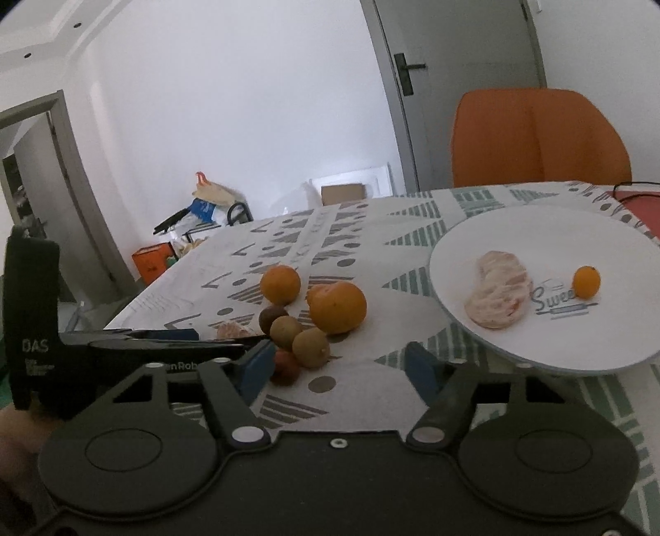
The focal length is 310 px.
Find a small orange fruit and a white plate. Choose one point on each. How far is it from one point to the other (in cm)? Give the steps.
Small orange fruit: pixel (280, 281), depth ≈ 27.2 cm
White plate: pixel (537, 339), depth ≈ 16.3 cm
Gap across the image ≈ 18.1 cm
Depth gap = 27.2 − 16.3 = 10.9 cm
Straight-line distance = √(gap across the image² + depth gap²) = √(18.1² + 10.9²) = 21.1 cm
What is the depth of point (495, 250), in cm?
24.1
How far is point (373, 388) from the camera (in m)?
0.177
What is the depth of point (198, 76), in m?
1.460
